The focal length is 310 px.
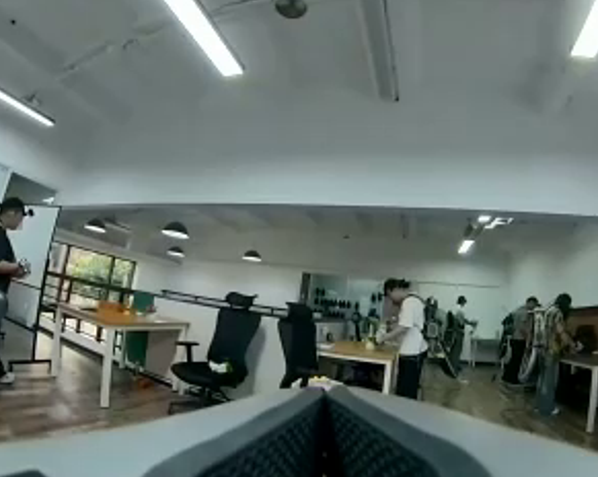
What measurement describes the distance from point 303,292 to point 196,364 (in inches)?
119.44

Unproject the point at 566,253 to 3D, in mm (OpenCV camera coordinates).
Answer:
(4309, 263, 3983)

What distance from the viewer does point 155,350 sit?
3.31 meters

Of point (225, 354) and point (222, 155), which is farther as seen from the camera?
point (222, 155)

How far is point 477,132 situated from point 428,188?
2.610 feet

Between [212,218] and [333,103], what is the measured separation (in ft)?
12.49

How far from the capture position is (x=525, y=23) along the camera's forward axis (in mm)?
1826

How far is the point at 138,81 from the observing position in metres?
3.73

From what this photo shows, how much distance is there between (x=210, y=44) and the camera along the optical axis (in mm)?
2006

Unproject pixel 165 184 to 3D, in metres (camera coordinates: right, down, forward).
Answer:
(-1.787, -0.719, 3.996)

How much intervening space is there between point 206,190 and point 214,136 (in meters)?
0.73

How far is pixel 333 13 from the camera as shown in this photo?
2.34 m

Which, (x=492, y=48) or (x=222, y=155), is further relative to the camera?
(x=222, y=155)

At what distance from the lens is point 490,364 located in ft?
17.01

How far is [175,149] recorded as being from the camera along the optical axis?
4.07m

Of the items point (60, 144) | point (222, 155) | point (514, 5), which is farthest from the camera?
point (60, 144)

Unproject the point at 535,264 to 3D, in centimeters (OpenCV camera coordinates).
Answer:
(412.5, 46.5, 454.0)

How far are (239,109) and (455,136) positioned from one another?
2615mm

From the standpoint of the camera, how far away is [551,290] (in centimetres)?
432.4

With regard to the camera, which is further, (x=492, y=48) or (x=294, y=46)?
(x=294, y=46)

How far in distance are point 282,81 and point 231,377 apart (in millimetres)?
3157

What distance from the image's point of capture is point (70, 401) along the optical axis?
2.20 metres

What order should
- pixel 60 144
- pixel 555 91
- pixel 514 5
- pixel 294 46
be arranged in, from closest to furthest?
pixel 514 5 → pixel 555 91 → pixel 294 46 → pixel 60 144
